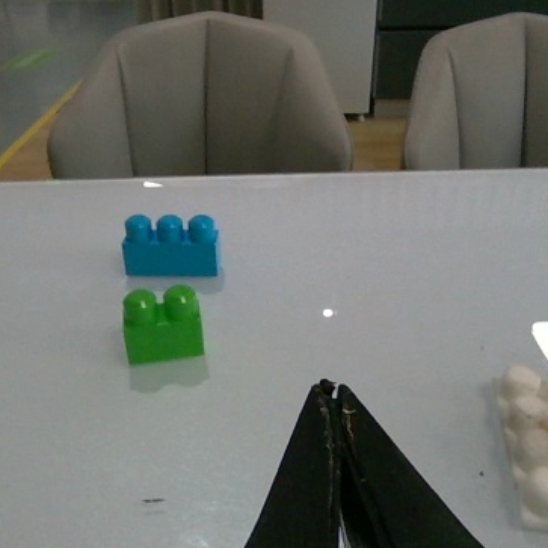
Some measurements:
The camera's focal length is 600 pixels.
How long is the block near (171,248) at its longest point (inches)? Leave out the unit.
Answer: 3.8
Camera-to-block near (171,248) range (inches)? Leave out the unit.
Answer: 23.4
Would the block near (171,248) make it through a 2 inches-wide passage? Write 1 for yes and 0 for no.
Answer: 0
